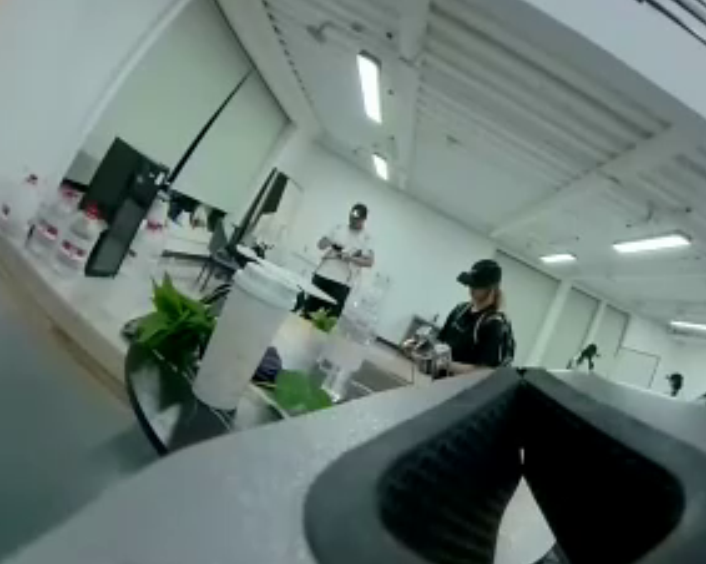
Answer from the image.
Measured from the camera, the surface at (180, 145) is 4.314 metres away.
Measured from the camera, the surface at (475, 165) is 4.172 metres away.
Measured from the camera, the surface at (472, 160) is 4.079 metres away.
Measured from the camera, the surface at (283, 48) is 4.133 metres away.
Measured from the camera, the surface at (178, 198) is 4.911 metres away.
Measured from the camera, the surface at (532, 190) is 3.915 metres away.
